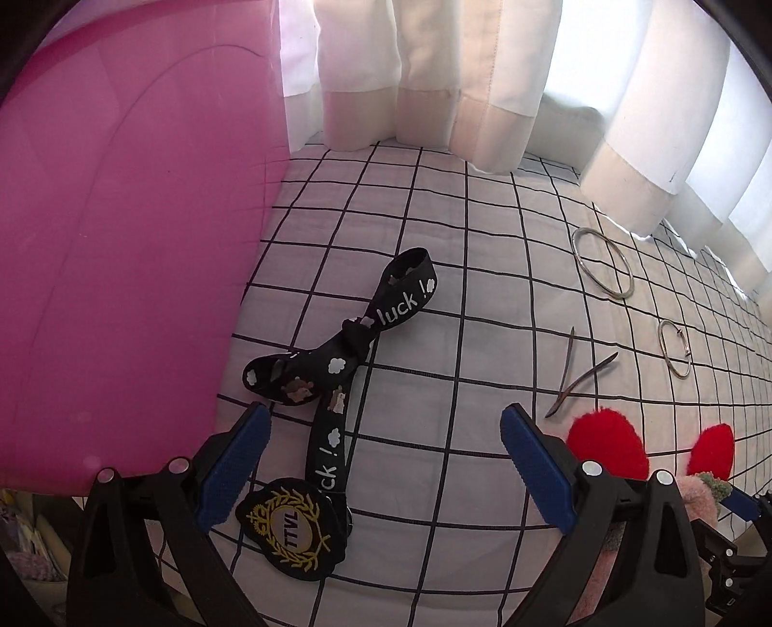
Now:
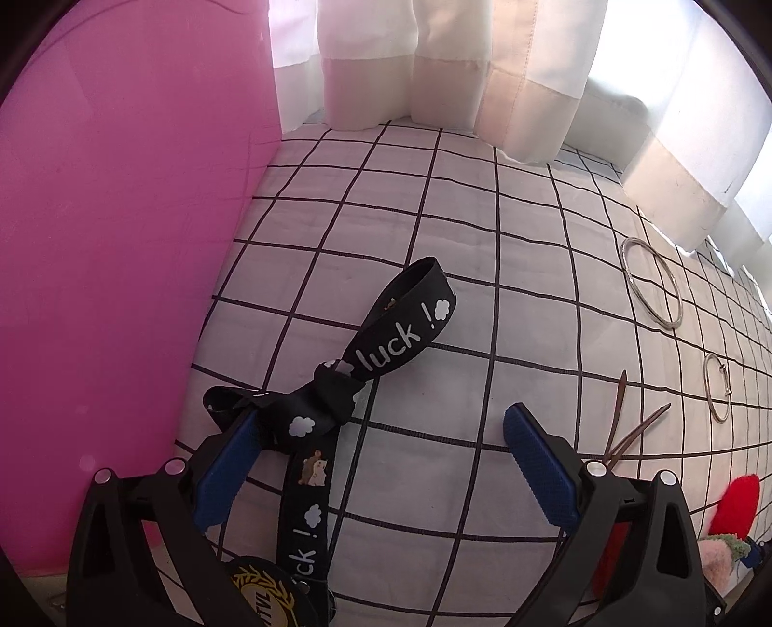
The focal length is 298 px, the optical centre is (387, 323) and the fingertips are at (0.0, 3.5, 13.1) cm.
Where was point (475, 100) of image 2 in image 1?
[449, 122]
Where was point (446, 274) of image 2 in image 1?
[431, 260]
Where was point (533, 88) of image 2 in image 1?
[495, 112]
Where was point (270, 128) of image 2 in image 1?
[279, 148]
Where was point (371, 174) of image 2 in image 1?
[365, 187]
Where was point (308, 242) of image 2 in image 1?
[319, 241]
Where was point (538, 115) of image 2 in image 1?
[500, 133]
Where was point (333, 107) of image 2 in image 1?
[331, 131]
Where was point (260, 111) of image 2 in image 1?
[271, 134]
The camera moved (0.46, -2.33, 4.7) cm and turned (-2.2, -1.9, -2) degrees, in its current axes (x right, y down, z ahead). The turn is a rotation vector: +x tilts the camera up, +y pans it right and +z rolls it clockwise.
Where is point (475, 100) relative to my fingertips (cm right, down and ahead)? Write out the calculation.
Same point in image 1: (449, 122)
Lens distortion: too large to triangulate
Estimated depth ≈ 18.4 cm
Right of the camera ≈ 7.2 cm
Down from the camera ≈ -18.1 cm
From the fingertips = (right, down, depth) - fingertips = (7.2, -18.1, 18.4) - (0.0, 3.5, 13.1) = (7.2, -21.6, 5.3) cm
Between the fingers? no
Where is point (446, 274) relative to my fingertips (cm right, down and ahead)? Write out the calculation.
Same point in image 1: (431, 260)
Lens distortion: small
Without the rotation = (431, 260) rotated by (2.2, 1.9, 2) degrees = (444, 249)
Shift in y = 249 - 274 = -25 px
Pixels from centre = 249 - 323 = -74 px
Depth = (focal length * move down - pixels from centre * move ahead) / shift = (298 * (-2.33) - (-74) * 4.7) / (-25) = (-694.34 - (-347.8)) / (-25) = -346.54 / (-25) = 13.9 cm
Right of the camera = (x - centre x) * depth / focal length = (446 - 387) * 13.9 / 298 = 2.8 cm
Down from the camera = (y - centre y) * depth / focal length = (274 - 323) * 13.9 / 298 = -2.3 cm
From the fingertips = (right, down, depth) - fingertips = (2.8, -2.3, 13.9) - (0.0, 3.5, 13.1) = (2.8, -5.8, 0.8) cm
Between the fingers? no
